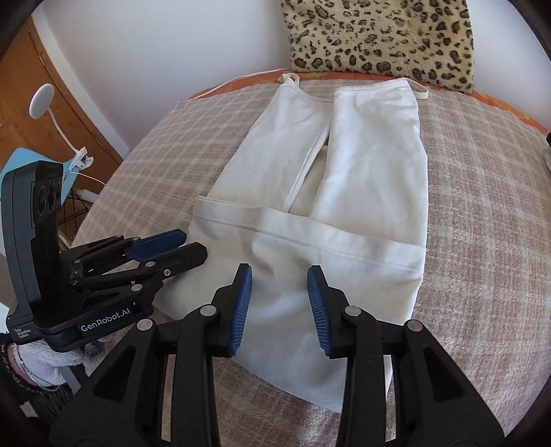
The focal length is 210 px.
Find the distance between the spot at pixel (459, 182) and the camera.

14.9 cm

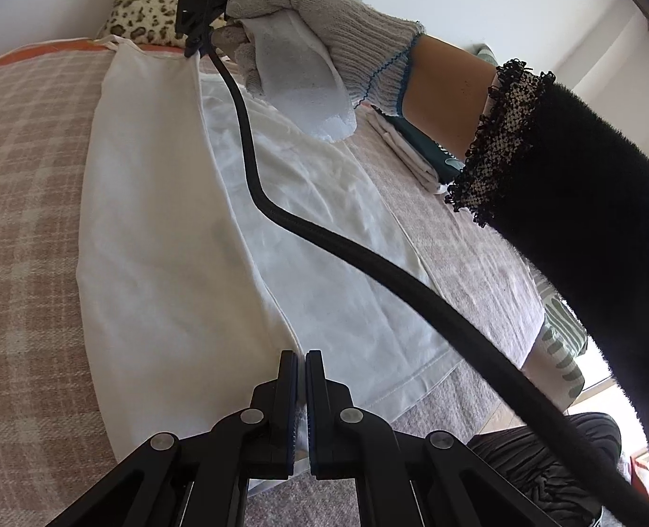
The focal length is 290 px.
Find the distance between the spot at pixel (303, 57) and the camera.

13.5 cm

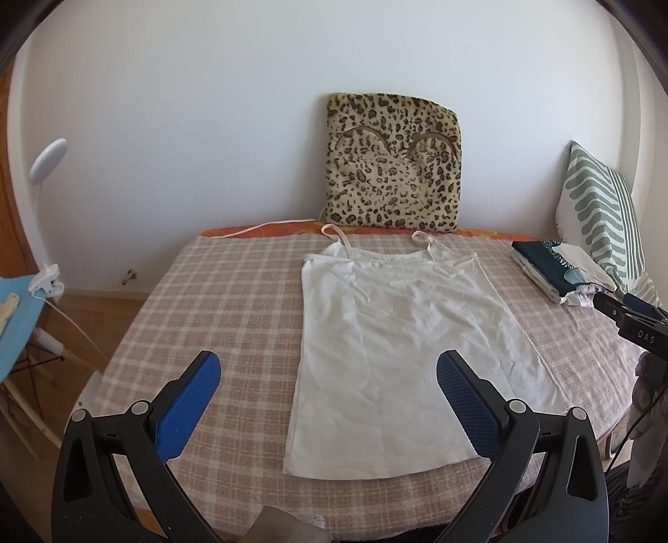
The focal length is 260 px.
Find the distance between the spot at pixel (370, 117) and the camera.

54.3 cm

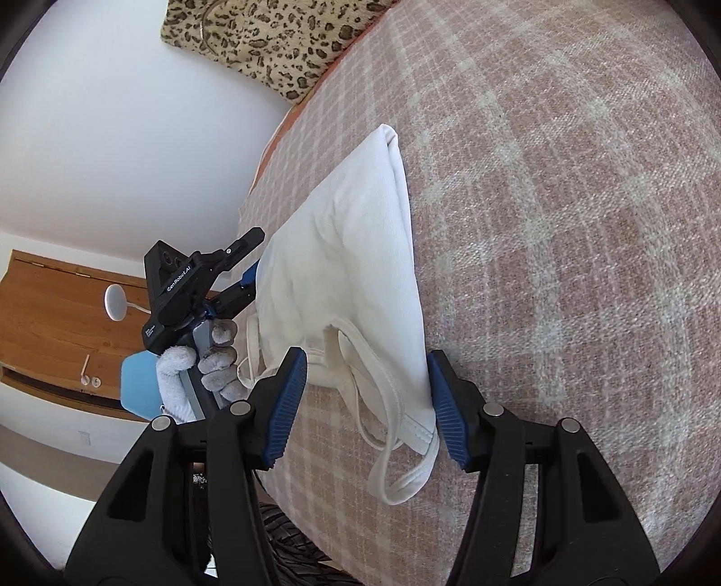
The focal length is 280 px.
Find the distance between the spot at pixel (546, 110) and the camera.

10.4 cm

